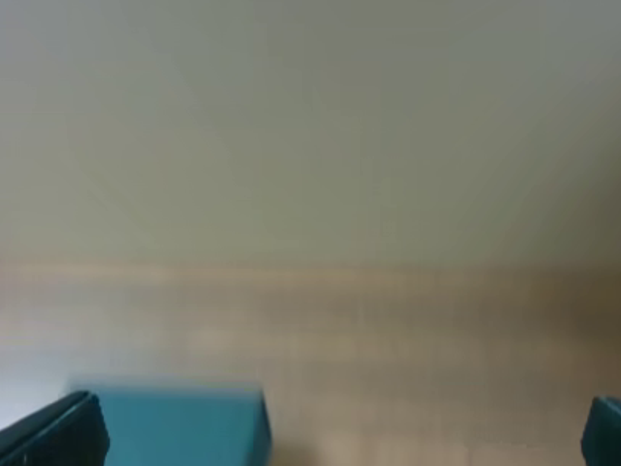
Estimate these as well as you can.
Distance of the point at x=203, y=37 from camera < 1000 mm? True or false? True.
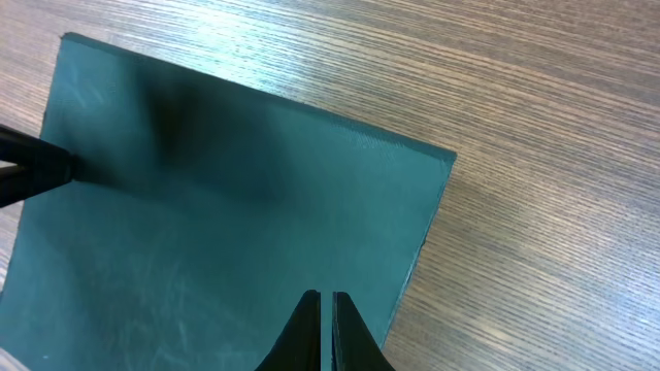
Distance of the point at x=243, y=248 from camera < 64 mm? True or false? False.
